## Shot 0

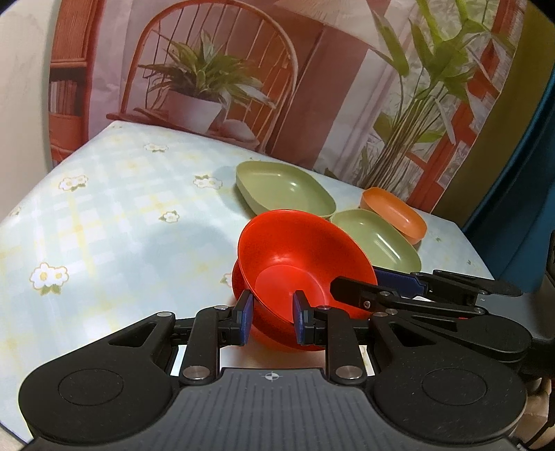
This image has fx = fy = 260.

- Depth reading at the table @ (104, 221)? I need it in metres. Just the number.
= 0.250
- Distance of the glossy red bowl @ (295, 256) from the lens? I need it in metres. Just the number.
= 0.212
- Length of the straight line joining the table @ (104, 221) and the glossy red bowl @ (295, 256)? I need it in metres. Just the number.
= 0.214
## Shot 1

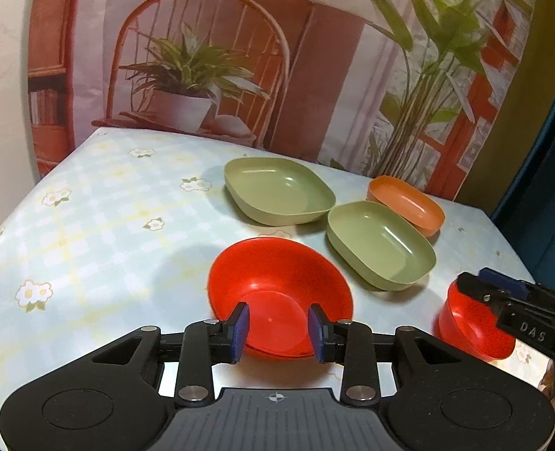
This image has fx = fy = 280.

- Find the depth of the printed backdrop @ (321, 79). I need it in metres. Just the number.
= 0.519
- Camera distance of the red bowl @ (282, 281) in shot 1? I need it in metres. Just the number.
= 0.259
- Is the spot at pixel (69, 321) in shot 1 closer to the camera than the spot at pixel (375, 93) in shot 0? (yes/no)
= Yes
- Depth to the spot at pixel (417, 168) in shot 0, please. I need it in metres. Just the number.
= 0.592
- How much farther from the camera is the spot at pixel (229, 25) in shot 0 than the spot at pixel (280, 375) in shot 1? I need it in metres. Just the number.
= 0.210
